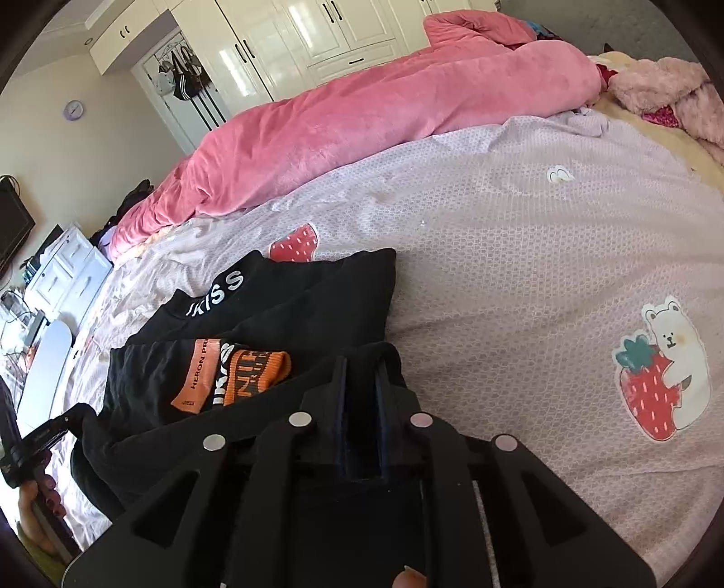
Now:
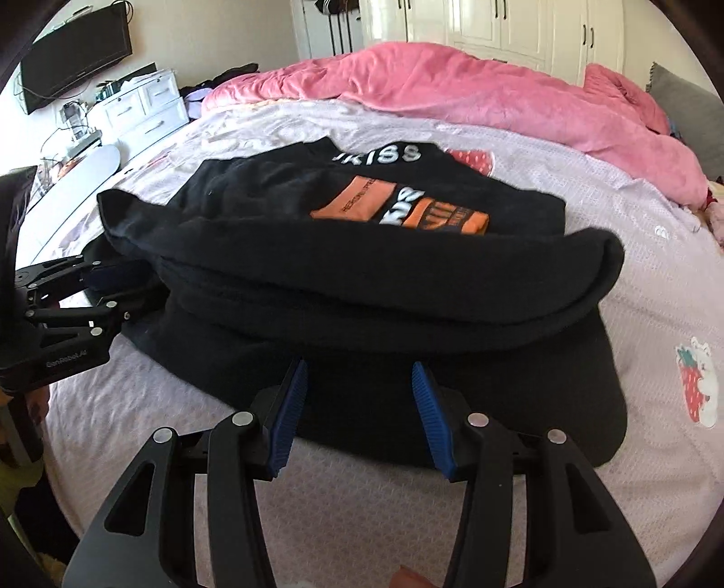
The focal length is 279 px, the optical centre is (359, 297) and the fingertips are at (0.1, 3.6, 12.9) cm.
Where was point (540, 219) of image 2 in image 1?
[353, 314]
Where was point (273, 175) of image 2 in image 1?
[147, 363]
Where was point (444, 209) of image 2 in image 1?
[247, 362]
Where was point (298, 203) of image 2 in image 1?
[158, 401]
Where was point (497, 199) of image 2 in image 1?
[308, 307]
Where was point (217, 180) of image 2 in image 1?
[119, 377]
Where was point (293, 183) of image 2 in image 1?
[156, 373]
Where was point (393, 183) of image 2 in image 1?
[218, 339]
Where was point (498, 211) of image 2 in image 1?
[305, 327]
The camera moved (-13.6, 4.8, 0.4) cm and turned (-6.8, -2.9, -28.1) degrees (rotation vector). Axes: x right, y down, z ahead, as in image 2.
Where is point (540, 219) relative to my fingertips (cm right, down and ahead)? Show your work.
Same point in image 1: (353, 314)
Lens distortion: too large to triangulate
Depth by eye: about 17.7 cm
Right of the camera: about 14.0 cm
Down from the camera: about -6.1 cm
Offset = (right, down, depth) - fingertips = (14.0, -6.1, 17.7) - (0.1, 3.6, 12.9) = (13.9, -9.7, 4.8) cm
Between the fingers? no
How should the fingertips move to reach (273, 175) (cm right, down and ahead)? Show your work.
Same point in image 1: (147, 363)
Lens distortion: too large to triangulate
Depth by eye: about 24.0 cm
Right of the camera: about -8.3 cm
Down from the camera: about -11.7 cm
Offset = (right, down, depth) - fingertips = (-8.3, -11.7, 24.0) - (0.1, 3.6, 12.9) = (-8.4, -15.3, 11.1) cm
Between the fingers? no
